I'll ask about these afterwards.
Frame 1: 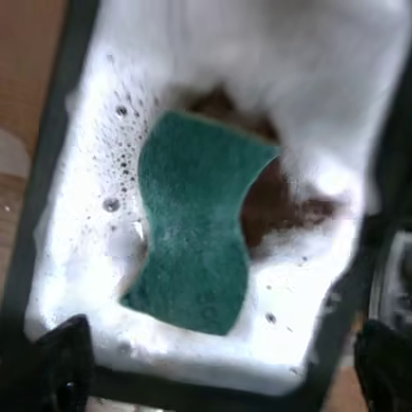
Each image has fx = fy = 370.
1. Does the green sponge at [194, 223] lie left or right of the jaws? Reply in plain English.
From what I can see, left.
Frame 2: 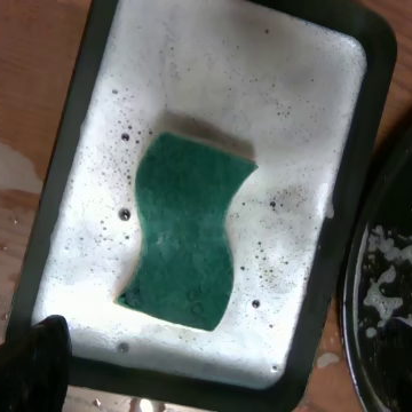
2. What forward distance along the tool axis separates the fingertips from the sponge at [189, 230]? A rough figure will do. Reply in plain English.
Roughly 134 mm ahead of the tips.
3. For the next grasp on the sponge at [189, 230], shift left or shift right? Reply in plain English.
Left.
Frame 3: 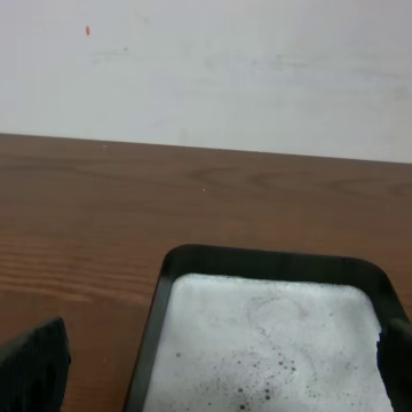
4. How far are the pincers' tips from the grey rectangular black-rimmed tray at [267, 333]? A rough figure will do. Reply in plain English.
198 mm, roughly.
